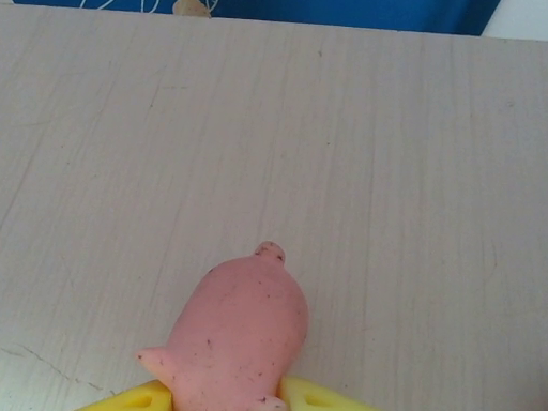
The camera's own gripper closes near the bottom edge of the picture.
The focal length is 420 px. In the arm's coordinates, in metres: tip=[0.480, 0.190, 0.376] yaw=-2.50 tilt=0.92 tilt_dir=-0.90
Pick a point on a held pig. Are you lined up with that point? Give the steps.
Held pig: at (233, 352)
Going straight down, the gripper lands at: (228, 400)
Offset right in the picture: about 0.002 m
Offset up in the picture: about 0.007 m
Picture right, in the arm's axes = (cos(yaw), sin(yaw)) = (cos(-2.50), sin(-2.50)) = (-0.801, -0.598)
Picture up, in the arm's axes = (-sin(yaw), cos(yaw)) = (0.598, -0.801)
Move = offset right * picture right + offset up * picture up = 0.002 * (-0.801, -0.598) + 0.007 * (0.598, -0.801) = (0.003, -0.007) m
Goal = tip + move = (0.480, 0.190) + (0.003, -0.007) = (0.483, 0.183) m
Distance to move = sqrt(0.003^2 + (-0.007)^2) = 0.008 m
Lined up (within 0.02 m)? 0.008 < 0.02, so yes
